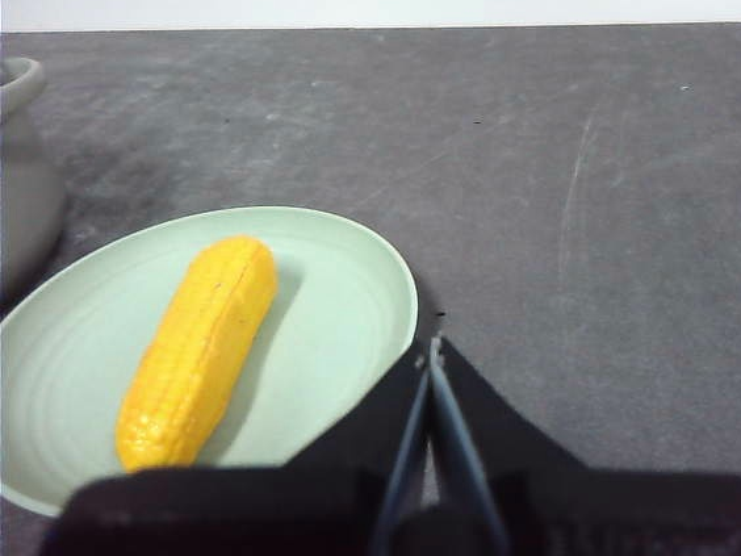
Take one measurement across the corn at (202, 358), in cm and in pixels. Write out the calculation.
Physical size ~ 3.9 cm
Edge pixels: (154, 337), (238, 375)
Apparent size = sqrt((238 - 154)**2 + (375 - 337)**2) = 92 px
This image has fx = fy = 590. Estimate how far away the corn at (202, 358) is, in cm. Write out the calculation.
Depth = focal length * physical size / apparent size = 590 * 3.9 / 92 = 25.0 cm
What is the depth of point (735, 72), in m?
0.570
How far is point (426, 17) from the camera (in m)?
0.748
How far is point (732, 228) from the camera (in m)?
0.364
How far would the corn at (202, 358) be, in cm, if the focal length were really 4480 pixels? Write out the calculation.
Depth = focal length * physical size / apparent size = 4480 * 3.9 / 92 = 189.9 cm
